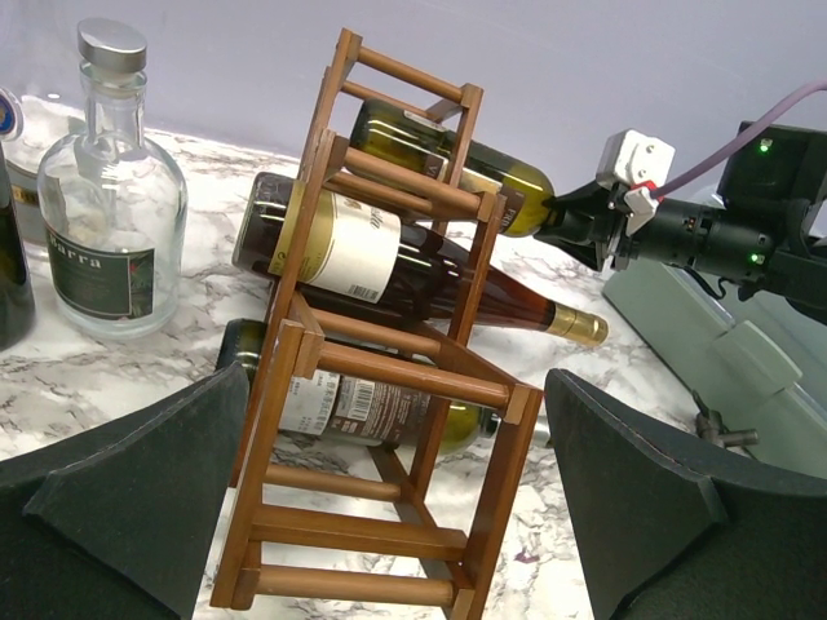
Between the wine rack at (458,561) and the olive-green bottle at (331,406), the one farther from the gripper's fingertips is the olive-green bottle.
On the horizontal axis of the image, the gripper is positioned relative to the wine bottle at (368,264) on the right.
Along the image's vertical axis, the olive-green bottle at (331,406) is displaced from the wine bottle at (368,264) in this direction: down.
